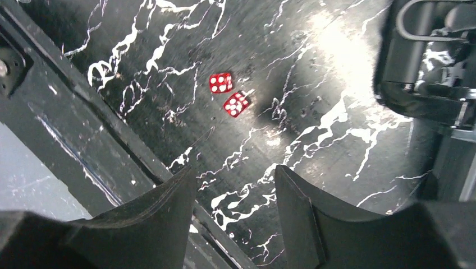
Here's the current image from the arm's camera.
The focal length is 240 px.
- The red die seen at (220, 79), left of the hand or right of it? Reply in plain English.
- To grasp the red die seen at (220, 79), the jaws have to slide left.
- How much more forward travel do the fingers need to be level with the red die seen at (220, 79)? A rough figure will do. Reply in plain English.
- In the gripper's forward direction, the gap from the tips to the red die seen at (220, 79) measures 11 centimeters.
